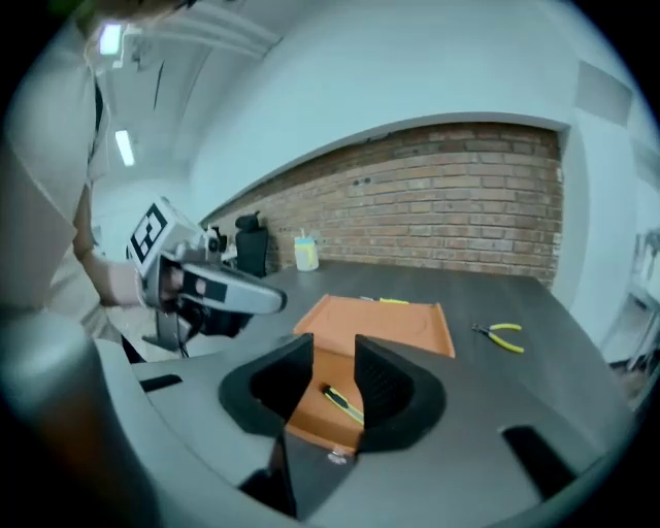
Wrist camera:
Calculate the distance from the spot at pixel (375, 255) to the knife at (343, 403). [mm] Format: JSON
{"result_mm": 828}
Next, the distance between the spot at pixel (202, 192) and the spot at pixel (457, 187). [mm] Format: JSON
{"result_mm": 3425}
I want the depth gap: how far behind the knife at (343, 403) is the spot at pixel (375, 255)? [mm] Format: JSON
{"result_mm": 751}
